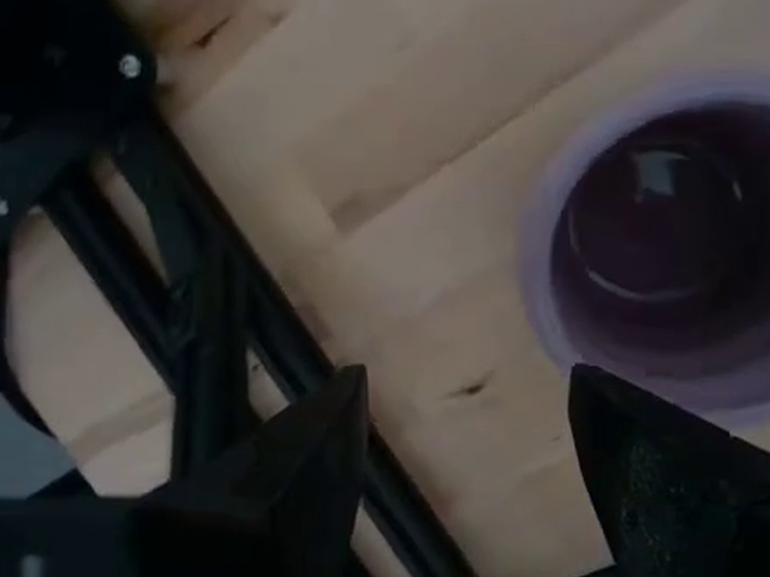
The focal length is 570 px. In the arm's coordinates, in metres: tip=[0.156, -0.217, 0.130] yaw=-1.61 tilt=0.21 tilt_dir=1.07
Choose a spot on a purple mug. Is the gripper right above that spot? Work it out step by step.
Purple mug: at (719, 236)
Where the gripper would land: (512, 254)
Offset right in the picture ≈ 0.081 m
Offset up in the picture ≈ 0.012 m
Picture right, in the arm's axes = (cos(yaw), sin(yaw)) = (cos(-1.61), sin(-1.61)) = (-0.039, -0.999)
Picture up, in the arm's axes = (-sin(yaw), cos(yaw)) = (0.999, -0.039)
Move = offset right × picture right + offset up × picture up = 0.081 × (-0.039, -0.999) + 0.012 × (0.999, -0.039) = (0.009, -0.081) m
Goal = tip + move = (0.156, -0.217) + (0.009, -0.081) = (0.165, -0.298) m
Length of the move = √(0.009² + (-0.081)²) = 0.081 m
Lined up (within 0.02 m)? 0.081 ≥ 0.02, so no
